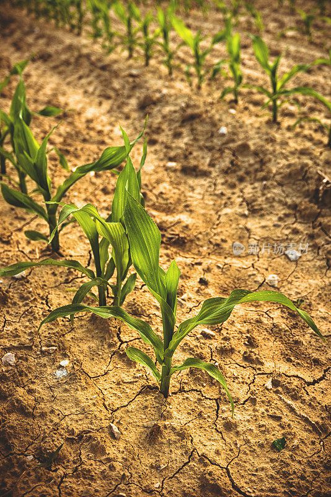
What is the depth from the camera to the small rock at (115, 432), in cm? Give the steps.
Opposite edges: (109, 423), (119, 438)
Actual size parallel to the image plane ~ 6.8 cm
Size in the image = sqrt((119 - 109)**2 + (438 - 423)**2) = 18 px
Focal length ~ 390 px
Depth = focal length * actual size / size in the image = 390 * 6.8 / 18 = 147.3 cm
